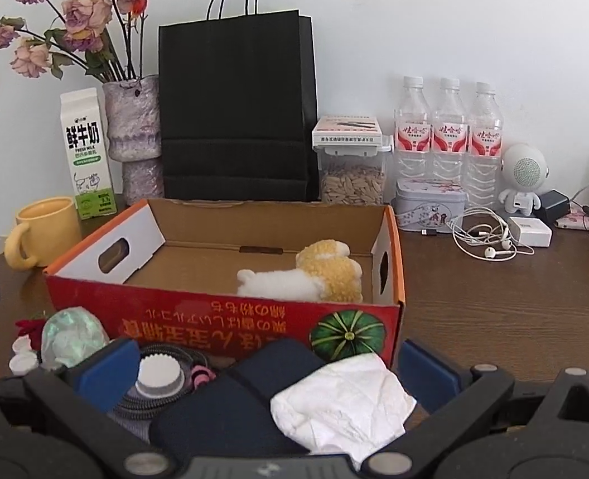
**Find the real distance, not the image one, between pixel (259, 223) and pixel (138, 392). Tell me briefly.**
Best guess: 28.9 cm.

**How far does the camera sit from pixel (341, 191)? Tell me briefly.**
Around 62.8 cm.

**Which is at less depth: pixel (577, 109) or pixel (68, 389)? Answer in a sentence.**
The nearer one is pixel (68, 389).

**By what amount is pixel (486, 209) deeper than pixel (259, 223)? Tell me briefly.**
About 10.9 cm further away.

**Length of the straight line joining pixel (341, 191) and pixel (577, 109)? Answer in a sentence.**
It's about 46.5 cm.

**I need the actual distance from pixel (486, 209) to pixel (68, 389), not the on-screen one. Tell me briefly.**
About 68.6 cm apart.

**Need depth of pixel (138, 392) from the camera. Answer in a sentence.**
The camera is 29.7 cm from pixel (138, 392).

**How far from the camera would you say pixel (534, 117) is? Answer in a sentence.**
I'd estimate 61.6 cm.

